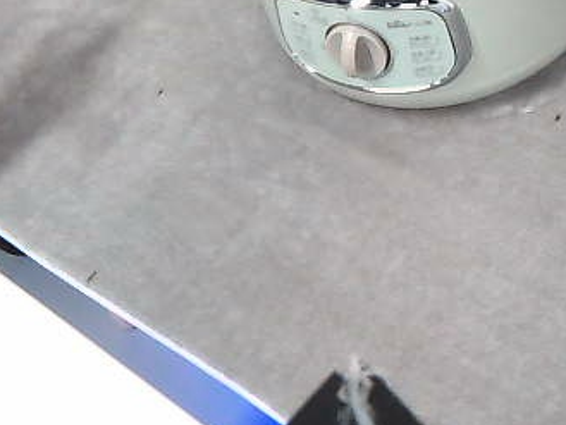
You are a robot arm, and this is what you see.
Prompt: closest to cam between the spot at pixel (417, 7) and the spot at pixel (30, 400)?
Response: the spot at pixel (417, 7)

Prompt: Which is closer: the spot at pixel (291, 50), the spot at pixel (248, 23)?
Response: the spot at pixel (291, 50)

Prompt: Distance of the spot at pixel (356, 135) from the lens?
Response: 52.8 cm

Prompt: Estimate the distance from the camera to the spot at pixel (129, 382).
Response: 48.7 cm

Prompt: In this image, is the spot at pixel (7, 410) over 30 cm away from the camera? Answer yes or no.
Response: yes

Prompt: What is the distance between the spot at pixel (7, 410) and the spot at pixel (129, 382), measured point to point?
Response: 8.1 cm

